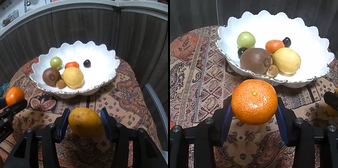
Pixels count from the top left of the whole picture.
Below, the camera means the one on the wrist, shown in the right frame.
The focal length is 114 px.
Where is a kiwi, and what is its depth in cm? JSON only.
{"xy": [255, 60], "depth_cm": 20.7}
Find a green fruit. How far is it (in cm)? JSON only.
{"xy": [245, 40], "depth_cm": 26.4}
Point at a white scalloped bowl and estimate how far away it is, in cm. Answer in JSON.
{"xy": [311, 41], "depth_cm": 29.5}
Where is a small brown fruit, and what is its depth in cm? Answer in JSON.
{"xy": [272, 71], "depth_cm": 22.8}
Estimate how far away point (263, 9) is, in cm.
53.1
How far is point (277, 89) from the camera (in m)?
0.23
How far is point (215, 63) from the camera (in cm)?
26.9
